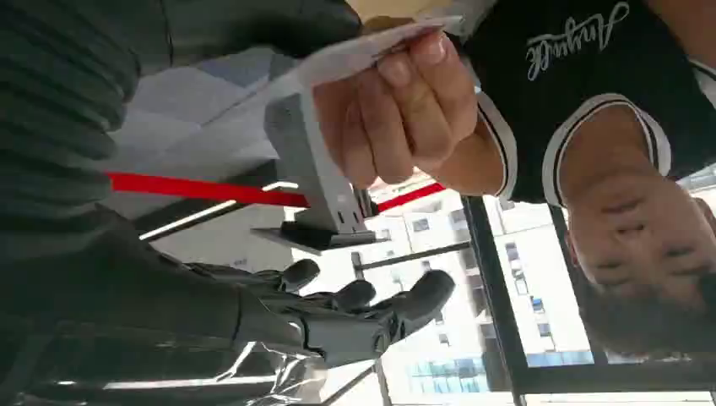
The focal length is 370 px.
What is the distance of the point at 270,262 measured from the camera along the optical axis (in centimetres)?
301.7

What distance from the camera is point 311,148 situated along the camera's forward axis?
1335 mm

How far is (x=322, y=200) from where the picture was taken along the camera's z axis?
1.286 meters

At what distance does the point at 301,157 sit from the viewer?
134.3cm

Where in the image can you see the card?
[372, 41]
